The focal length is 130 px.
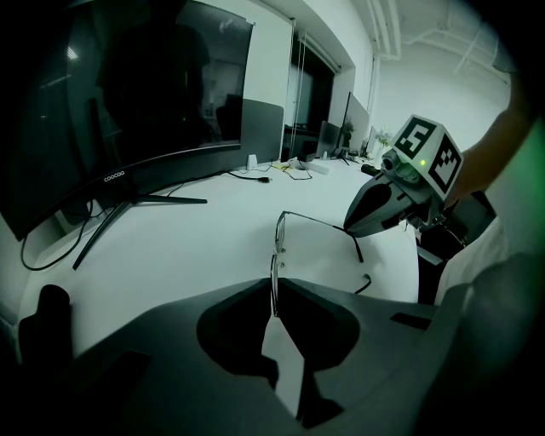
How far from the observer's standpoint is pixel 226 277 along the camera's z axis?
0.156m

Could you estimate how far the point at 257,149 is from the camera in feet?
1.568

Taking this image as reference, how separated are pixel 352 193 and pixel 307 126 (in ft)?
3.965

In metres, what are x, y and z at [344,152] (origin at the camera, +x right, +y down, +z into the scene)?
(0.683, -0.613, 1.052)

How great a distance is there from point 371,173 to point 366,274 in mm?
803

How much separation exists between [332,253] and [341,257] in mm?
16

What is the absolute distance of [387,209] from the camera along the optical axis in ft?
0.464

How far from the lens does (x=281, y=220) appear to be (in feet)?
0.844

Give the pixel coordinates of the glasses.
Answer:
(278, 242)

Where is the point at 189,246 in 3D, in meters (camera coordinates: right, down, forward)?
(-0.136, 0.048, 0.185)

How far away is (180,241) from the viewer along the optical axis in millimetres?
189

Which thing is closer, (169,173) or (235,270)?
(235,270)

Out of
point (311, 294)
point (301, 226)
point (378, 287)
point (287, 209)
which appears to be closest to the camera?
point (311, 294)

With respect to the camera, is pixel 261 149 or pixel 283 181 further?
pixel 261 149

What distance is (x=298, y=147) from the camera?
118.6cm

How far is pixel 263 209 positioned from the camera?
284 millimetres

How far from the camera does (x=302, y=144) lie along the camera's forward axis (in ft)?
3.966

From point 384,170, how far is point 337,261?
0.543 feet
